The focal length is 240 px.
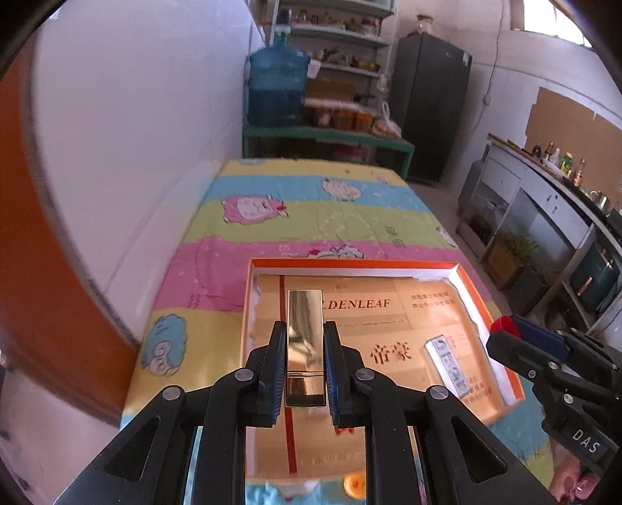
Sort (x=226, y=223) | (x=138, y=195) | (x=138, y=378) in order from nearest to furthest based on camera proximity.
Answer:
1. (x=138, y=378)
2. (x=138, y=195)
3. (x=226, y=223)

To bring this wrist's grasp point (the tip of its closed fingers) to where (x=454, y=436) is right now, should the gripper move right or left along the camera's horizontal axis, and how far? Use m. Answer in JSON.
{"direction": "right", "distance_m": 0.041}

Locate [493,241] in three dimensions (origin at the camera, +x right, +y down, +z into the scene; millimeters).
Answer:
(1112, -147, 1101)

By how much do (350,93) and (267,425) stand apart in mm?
1273

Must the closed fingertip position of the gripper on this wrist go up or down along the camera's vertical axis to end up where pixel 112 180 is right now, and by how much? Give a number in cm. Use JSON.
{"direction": "up", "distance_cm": 11.4}

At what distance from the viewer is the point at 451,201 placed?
1887 mm

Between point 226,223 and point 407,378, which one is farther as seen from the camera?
point 226,223

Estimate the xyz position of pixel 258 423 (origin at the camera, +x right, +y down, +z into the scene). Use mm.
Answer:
(-16, 52, 67)

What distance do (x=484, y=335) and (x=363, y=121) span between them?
42.46 inches

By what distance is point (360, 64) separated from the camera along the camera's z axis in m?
1.456

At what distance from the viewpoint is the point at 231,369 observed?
0.677 feet

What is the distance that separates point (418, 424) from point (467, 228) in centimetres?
171.9

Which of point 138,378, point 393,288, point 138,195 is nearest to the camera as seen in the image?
point 138,378

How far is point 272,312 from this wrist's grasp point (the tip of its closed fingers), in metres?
0.134

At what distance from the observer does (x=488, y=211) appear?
122.3 cm

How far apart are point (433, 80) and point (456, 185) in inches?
41.14

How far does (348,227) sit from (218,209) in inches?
9.09

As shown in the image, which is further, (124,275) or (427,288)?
(427,288)

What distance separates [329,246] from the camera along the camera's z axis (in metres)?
0.356

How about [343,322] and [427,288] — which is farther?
[427,288]

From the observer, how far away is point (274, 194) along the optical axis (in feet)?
1.514

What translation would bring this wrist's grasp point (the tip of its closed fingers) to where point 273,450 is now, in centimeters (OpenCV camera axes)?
(-2.7, 11.8, 2.5)

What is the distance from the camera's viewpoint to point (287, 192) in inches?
18.71

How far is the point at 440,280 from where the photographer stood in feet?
1.054

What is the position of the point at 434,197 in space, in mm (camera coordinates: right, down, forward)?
(1152, -624, 1887)

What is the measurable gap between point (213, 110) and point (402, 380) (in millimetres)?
612

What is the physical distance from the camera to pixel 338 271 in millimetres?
298
